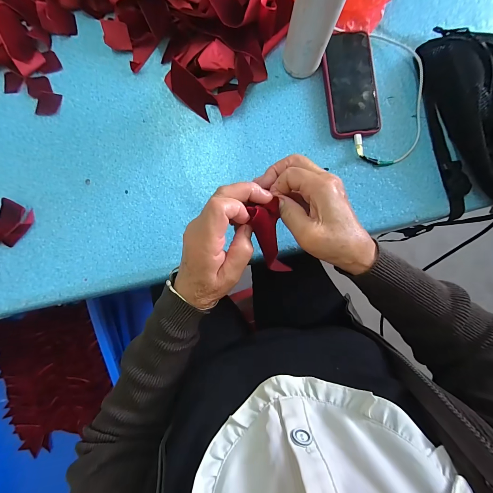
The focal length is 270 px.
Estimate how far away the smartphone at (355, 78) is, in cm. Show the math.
Edges: (338, 32), (352, 137)
Actual span across the line of sight ≈ 16.5 cm
Span in the image = √((352 - 338)² + (137 - 32)²) = 106 px
Depth = focal length · actual span / span in the image = 270 · 16.5 / 106 = 42.0 cm
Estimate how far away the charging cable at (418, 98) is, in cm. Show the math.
Edges: (399, 41), (380, 167)
Actual span across the line of sight ≈ 19.9 cm
Span in the image = √((399 - 380)² + (167 - 41)²) = 127 px
Depth = focal length · actual span / span in the image = 270 · 19.9 / 127 = 42.3 cm
